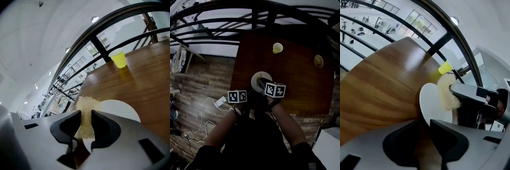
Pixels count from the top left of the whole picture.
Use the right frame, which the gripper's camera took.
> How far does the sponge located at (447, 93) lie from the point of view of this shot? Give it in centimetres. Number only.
13.1
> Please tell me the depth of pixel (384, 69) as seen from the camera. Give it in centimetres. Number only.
11.6
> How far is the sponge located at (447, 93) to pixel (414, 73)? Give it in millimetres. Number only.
110
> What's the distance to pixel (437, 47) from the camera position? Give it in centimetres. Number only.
44.0
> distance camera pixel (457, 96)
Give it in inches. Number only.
4.5
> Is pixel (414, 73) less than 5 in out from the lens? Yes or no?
No.
